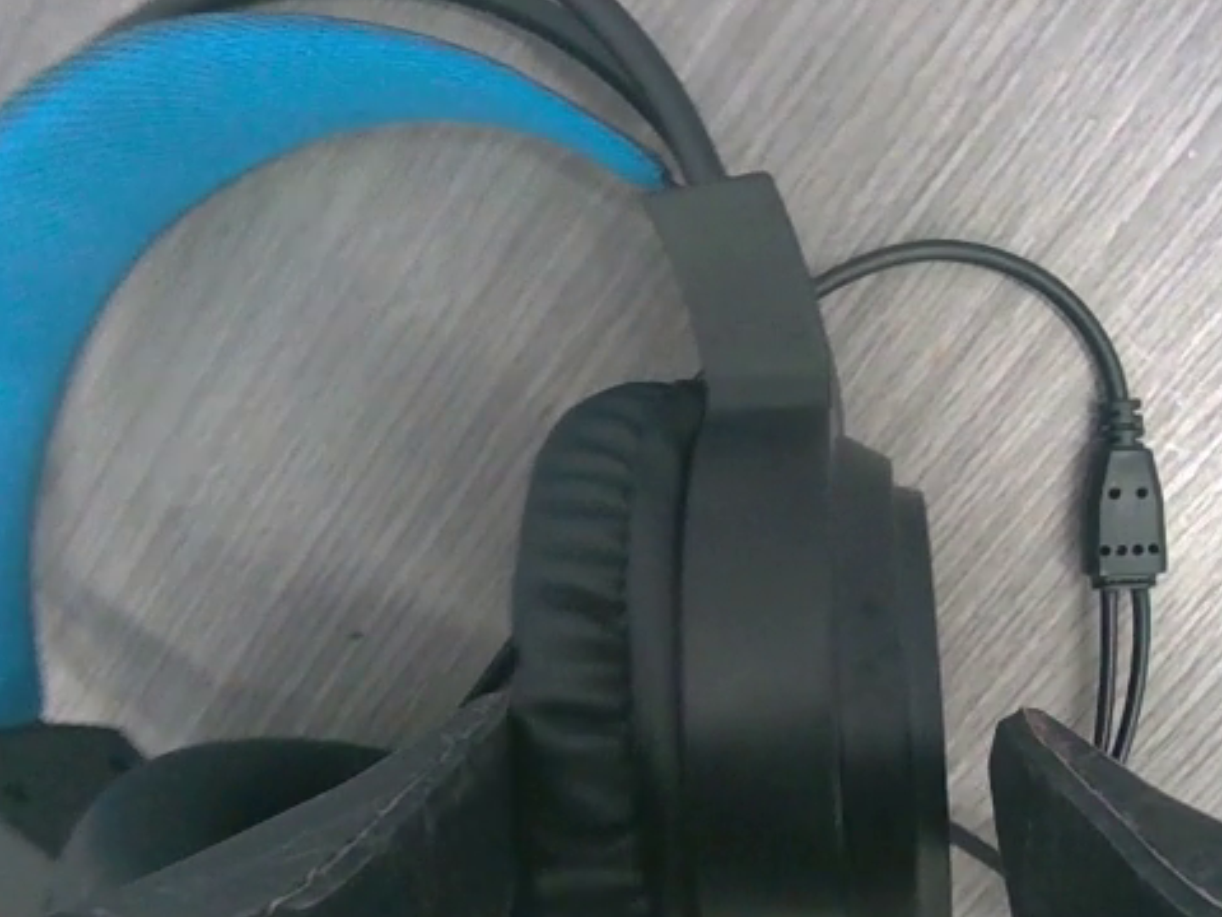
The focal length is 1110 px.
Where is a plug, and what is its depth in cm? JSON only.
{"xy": [1126, 503], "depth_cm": 20.6}
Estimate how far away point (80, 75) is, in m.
0.168
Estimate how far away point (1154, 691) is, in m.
0.217
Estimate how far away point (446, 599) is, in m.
0.225
